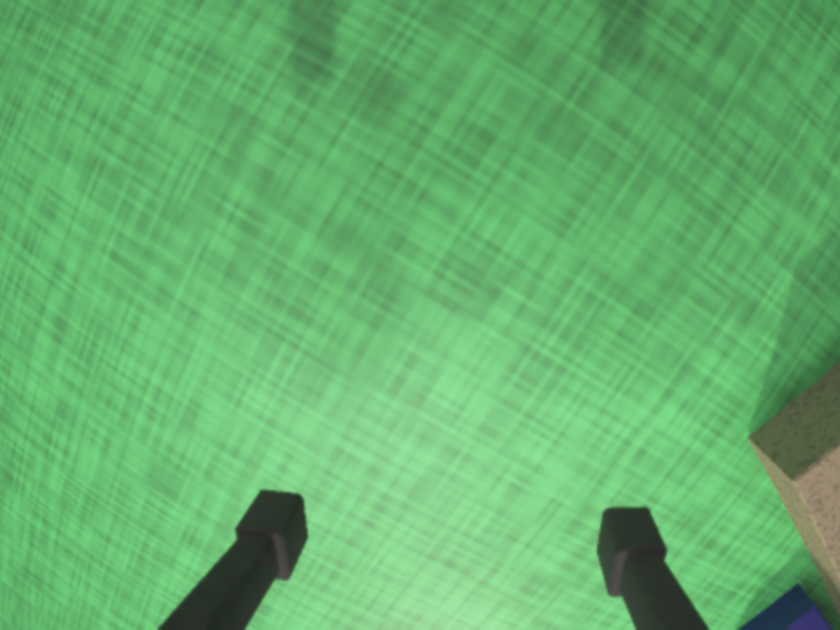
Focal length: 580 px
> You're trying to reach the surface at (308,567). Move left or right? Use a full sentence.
Aligning the TCP with the surface at (308,567) requires a shift to the left.
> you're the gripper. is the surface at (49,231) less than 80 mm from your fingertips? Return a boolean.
False
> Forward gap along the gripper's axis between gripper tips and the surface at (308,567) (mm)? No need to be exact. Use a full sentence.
The forward distance from the fingertips along the gripper's axis to the surface at (308,567) is 49 mm.
